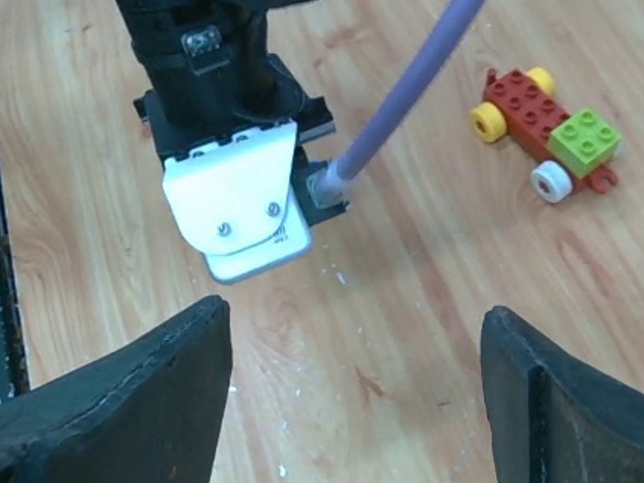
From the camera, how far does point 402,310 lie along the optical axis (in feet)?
1.38

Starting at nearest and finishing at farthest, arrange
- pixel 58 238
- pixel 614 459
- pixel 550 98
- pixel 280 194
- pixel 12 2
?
pixel 614 459 < pixel 280 194 < pixel 550 98 < pixel 58 238 < pixel 12 2

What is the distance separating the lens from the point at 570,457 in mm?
74

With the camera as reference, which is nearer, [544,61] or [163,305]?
[163,305]

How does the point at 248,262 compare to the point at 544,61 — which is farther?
the point at 544,61

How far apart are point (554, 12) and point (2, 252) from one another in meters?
0.46

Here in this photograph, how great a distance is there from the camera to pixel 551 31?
1.644 ft

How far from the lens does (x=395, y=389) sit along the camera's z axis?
39.9cm

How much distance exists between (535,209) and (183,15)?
0.885 feet

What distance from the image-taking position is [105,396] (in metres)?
0.10

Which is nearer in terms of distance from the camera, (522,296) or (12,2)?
(522,296)

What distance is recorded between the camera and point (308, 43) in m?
0.53

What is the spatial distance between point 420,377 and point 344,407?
5.0cm

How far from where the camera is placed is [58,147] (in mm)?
520

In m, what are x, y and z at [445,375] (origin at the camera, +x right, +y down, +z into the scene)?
(0.076, 0.082, 0.398)

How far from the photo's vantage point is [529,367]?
98mm

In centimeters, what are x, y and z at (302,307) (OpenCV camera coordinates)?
(-1.2, 4.3, 43.2)

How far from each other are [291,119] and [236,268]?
84 millimetres

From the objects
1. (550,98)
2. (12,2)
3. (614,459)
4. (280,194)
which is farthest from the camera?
(12,2)

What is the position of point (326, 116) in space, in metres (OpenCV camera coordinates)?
(0.003, -0.058, 0.303)

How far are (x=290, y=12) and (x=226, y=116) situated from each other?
28.0cm

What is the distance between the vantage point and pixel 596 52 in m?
0.49

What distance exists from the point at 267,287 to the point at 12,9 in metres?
0.36
